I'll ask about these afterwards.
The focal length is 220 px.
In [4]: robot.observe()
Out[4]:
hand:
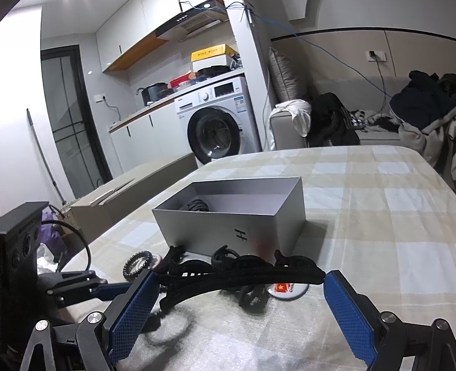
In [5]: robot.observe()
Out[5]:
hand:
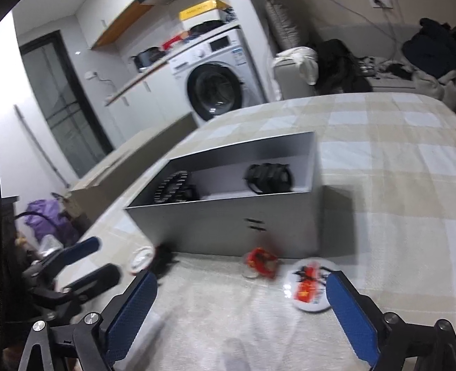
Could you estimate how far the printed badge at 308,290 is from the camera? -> 12.4 centimetres
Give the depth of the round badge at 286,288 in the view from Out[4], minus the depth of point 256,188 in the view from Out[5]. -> -3.9 centimetres
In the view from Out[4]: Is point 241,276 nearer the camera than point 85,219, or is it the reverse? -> point 241,276
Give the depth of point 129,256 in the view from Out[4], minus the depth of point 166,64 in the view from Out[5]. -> -119.5 centimetres
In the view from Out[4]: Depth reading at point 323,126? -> 114.6 centimetres
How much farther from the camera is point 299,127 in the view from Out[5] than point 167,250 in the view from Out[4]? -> 7.9 centimetres
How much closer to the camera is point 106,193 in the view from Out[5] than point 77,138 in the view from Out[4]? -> 146.5 centimetres
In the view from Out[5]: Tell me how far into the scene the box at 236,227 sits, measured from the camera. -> 15.8 centimetres
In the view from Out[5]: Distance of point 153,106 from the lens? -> 184.8 centimetres
